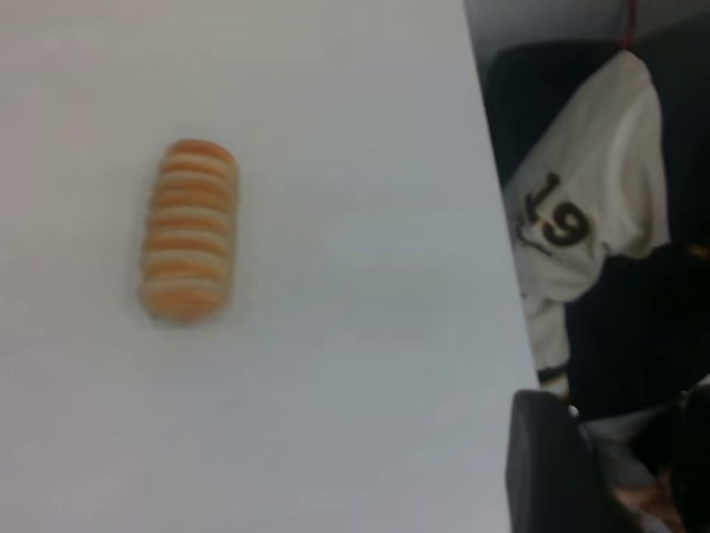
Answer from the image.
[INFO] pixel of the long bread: x=190, y=230
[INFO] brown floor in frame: No
